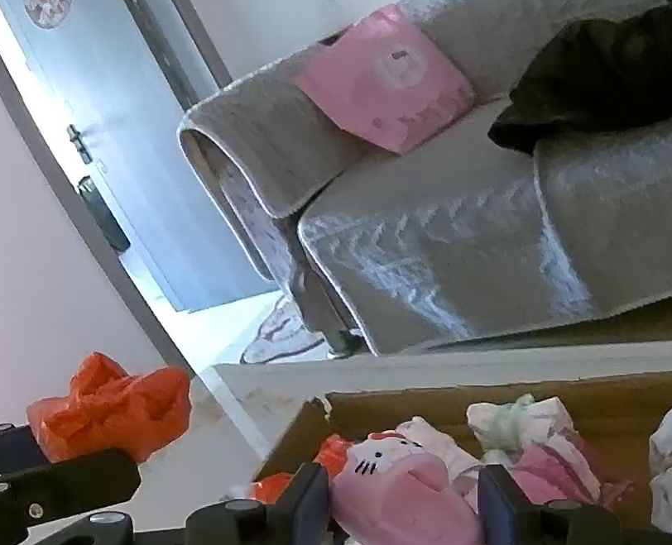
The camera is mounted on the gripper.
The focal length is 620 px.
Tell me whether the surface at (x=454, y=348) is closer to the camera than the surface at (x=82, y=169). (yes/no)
yes
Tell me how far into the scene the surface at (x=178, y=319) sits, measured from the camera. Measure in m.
approx. 2.78 meters
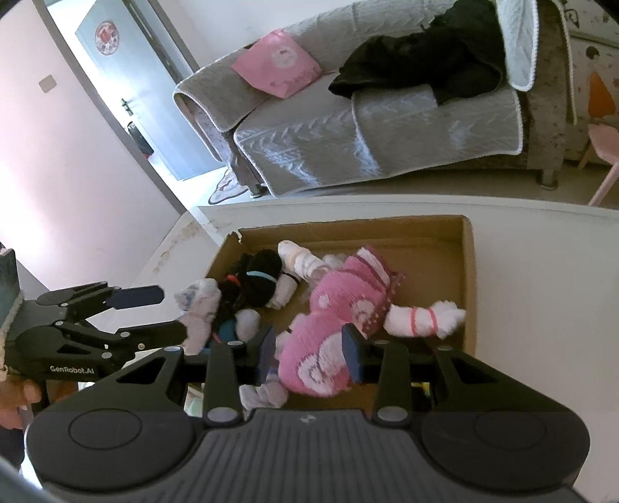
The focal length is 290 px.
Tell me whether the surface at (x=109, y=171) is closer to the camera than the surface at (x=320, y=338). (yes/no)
no
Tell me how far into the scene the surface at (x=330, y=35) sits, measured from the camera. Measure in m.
approx. 1.10 meters
